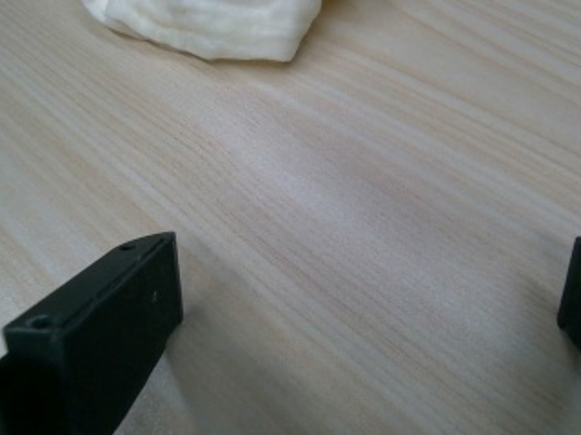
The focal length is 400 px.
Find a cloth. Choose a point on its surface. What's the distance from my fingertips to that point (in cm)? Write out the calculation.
Where the fingertips would meet: at (361, 240), depth ≈ 11.2 cm
Cloth: at (209, 22), depth ≈ 13.5 cm
Forward = object depth − fingertip depth = 13.5 − 11.2 = 2.3 cm
Right of the fingertips ≈ -5.0 cm
Down from the fingertips ≈ -7.3 cm
Total distance = √(forward² + right² + down²) = √(2.3² + (-5.0)² + (-7.3)²) = 9.1 cm
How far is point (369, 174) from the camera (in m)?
0.115
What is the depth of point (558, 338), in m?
0.095
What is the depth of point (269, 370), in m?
0.091
